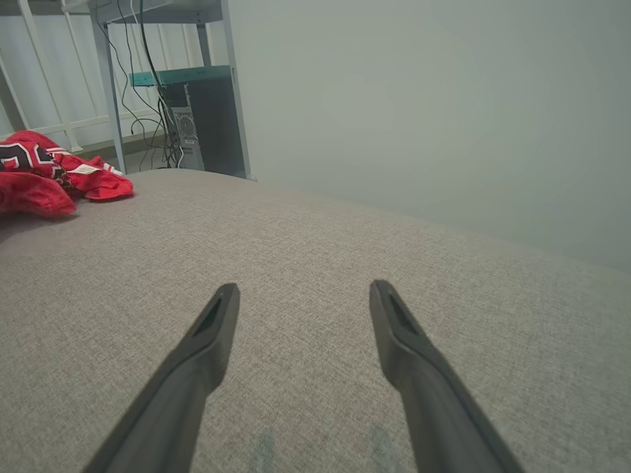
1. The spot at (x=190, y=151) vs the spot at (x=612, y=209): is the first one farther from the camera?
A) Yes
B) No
A
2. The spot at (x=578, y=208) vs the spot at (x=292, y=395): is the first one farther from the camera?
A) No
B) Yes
B
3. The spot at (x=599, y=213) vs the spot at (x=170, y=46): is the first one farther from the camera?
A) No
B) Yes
A
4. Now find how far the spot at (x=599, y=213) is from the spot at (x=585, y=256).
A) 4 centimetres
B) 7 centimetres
B
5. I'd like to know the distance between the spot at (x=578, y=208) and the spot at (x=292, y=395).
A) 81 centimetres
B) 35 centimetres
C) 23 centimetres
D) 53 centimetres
D
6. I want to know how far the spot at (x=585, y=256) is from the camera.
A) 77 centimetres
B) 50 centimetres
B
